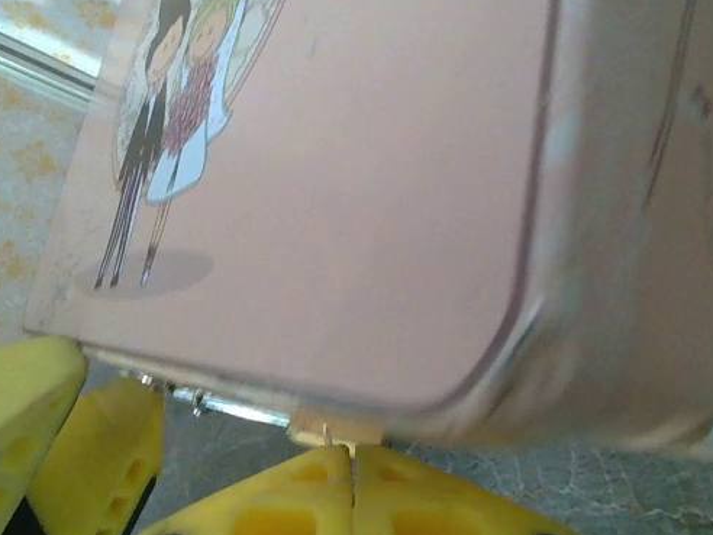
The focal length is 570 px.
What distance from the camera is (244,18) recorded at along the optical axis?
0.141 meters

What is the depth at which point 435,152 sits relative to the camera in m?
0.074

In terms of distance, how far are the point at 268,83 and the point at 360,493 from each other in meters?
0.084

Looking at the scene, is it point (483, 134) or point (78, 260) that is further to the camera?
point (78, 260)

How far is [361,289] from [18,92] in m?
0.820

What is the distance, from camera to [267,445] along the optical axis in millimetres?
226

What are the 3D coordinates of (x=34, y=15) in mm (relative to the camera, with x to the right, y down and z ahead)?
(-384, -300, 664)

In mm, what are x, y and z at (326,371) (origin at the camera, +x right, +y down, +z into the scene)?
(-4, 14, 76)

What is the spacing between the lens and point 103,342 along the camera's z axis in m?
0.146

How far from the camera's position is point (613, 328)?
6.4 cm

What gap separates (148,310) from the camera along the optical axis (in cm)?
13.3

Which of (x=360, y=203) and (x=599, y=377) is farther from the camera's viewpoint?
(x=360, y=203)

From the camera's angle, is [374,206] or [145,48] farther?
[145,48]

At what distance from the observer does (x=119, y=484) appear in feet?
0.610

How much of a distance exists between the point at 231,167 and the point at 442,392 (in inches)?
3.11

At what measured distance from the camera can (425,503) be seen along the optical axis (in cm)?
7.2

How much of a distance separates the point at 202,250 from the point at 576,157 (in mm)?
82

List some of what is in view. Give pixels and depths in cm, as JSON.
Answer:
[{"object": "pink tin", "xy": [365, 135], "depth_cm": 8.7}]
